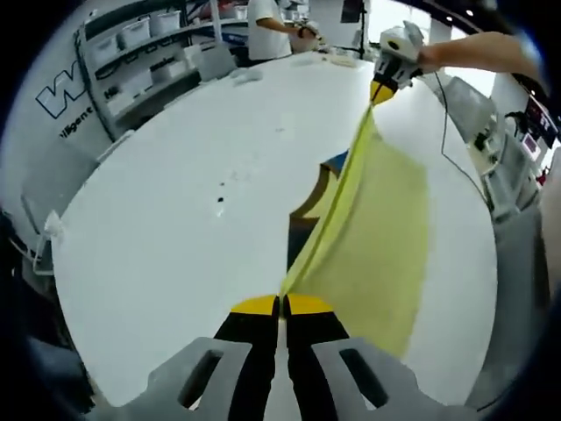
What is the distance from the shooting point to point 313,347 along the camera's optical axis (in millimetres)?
55

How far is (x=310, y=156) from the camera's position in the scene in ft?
1.119

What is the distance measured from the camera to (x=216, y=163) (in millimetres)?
339

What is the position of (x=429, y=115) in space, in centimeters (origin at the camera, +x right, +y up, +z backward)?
(61.1, 39.7, -52.4)

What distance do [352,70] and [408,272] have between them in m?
1.158

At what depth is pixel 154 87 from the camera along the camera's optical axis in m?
1.192

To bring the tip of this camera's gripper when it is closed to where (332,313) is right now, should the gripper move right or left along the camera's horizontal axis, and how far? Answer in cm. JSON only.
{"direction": "right", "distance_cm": 2.6}

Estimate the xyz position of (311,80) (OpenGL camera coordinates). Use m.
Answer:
(0.117, 0.557, -0.654)

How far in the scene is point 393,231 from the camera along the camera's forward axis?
239 mm

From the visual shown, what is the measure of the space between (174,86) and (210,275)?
2.438 metres

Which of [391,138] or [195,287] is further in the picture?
[391,138]

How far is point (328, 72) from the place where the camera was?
0.764 meters

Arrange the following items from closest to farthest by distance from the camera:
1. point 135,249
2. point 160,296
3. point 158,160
1. point 160,296
2. point 135,249
3. point 158,160

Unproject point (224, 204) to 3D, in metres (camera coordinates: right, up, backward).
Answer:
(-0.093, 0.008, -0.282)

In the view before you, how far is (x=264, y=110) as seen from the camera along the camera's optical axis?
467 millimetres

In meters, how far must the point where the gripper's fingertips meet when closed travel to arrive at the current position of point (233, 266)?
0.120

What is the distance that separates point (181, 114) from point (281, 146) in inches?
17.37

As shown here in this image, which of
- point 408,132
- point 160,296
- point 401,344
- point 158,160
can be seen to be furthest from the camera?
point 408,132

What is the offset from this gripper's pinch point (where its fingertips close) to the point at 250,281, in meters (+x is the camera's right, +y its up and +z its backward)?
(-0.039, -0.036, -0.089)

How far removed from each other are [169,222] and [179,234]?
0.115 ft

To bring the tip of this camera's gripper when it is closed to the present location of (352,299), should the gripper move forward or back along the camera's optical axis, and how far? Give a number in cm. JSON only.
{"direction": "forward", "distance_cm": 6.2}

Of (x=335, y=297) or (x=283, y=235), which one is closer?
(x=335, y=297)

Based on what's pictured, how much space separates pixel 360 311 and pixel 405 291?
0.237 ft

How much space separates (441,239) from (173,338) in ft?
1.415

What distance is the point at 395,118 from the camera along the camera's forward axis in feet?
1.508

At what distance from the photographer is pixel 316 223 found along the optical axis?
0.251 meters

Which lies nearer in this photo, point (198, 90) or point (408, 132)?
point (408, 132)
